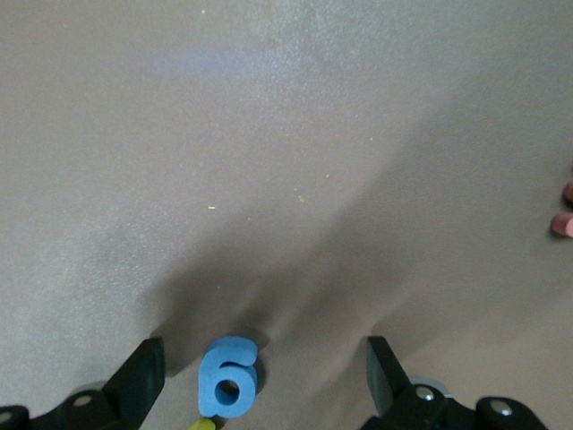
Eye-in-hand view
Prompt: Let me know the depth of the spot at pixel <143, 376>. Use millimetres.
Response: 128 millimetres

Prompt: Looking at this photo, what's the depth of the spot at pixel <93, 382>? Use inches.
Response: 5.9 inches

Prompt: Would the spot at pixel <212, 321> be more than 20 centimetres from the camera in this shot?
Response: No

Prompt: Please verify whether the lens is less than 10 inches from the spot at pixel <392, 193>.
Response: Yes

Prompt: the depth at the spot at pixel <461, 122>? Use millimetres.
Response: 133 millimetres

